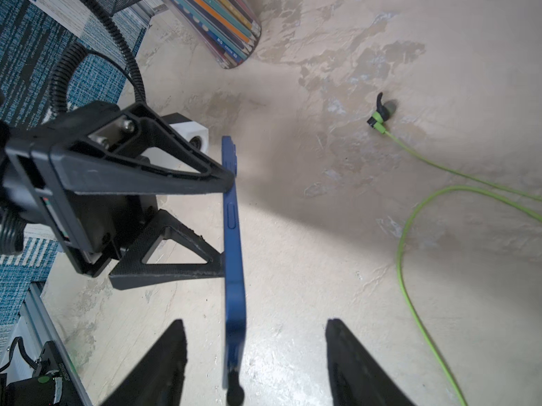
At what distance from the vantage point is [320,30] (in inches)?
11.96

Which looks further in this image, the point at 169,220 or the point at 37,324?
the point at 37,324

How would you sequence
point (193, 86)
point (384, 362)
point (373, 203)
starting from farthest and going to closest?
point (193, 86) → point (373, 203) → point (384, 362)

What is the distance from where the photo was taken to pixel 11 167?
0.135m

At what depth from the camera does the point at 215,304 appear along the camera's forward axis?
279 millimetres

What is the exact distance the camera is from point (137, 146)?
5.60 inches

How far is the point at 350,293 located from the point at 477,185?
0.126m

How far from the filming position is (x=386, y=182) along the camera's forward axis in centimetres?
22.2

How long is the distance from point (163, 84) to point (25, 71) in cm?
31.8

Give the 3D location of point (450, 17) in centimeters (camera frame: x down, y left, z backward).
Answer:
(-16.2, -16.8, -23.1)

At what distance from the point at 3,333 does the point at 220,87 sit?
2.562ft

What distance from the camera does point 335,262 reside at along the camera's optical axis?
22.6 cm

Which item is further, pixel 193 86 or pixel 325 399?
pixel 193 86

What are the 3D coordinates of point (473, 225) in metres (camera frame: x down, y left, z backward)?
(0.016, -0.151, -0.186)

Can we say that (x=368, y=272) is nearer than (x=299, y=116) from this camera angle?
Yes

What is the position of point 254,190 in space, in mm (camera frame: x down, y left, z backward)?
(-15, 22, -293)

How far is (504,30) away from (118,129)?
0.308 m

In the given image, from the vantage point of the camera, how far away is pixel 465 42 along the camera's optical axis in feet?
0.721

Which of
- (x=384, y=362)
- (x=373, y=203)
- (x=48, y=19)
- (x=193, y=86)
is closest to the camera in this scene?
(x=384, y=362)

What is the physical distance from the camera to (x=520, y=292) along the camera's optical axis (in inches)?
6.53

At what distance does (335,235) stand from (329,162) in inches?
2.88

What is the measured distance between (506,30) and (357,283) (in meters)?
0.233

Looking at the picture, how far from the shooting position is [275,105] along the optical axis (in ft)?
1.017
